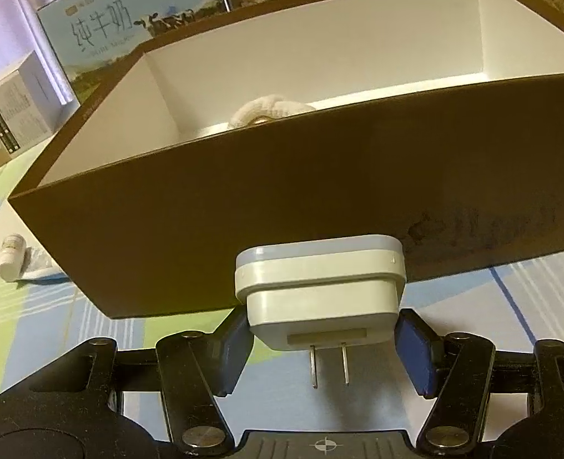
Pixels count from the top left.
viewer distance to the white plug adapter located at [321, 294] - 114 millimeters
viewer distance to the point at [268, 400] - 211 millimeters
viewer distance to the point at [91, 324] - 290 millimeters
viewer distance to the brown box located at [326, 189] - 188 millimeters
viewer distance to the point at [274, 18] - 356 millimeters
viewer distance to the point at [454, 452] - 52 millimeters
